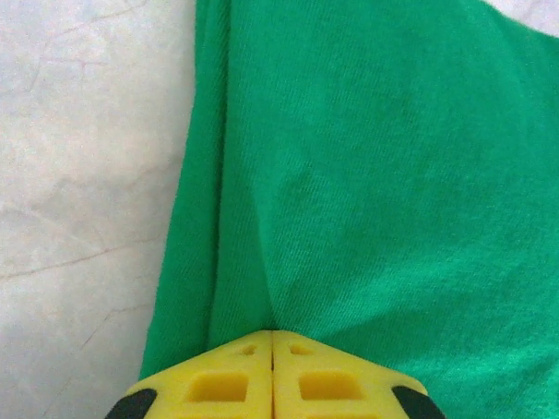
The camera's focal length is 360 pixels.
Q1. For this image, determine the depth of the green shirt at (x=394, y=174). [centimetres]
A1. 10.7

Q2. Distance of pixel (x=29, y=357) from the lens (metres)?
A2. 0.077

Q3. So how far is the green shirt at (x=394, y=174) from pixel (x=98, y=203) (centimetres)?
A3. 8.0

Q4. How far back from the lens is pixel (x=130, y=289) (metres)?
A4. 0.086

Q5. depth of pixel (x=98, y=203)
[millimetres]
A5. 83

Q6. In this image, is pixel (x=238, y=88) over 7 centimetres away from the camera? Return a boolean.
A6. true

